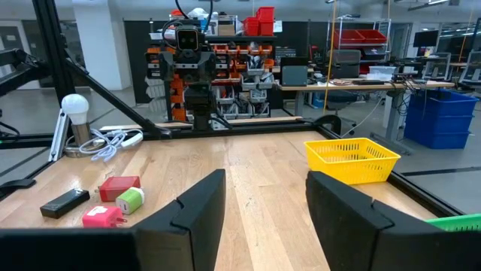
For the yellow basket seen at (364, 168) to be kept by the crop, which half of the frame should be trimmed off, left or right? Left.
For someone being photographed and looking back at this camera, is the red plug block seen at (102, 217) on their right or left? Right.
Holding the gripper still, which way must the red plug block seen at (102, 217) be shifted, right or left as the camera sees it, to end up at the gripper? Right.
